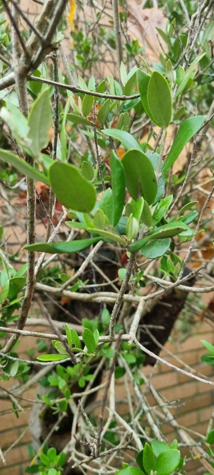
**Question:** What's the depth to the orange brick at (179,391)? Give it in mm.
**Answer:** 2460mm

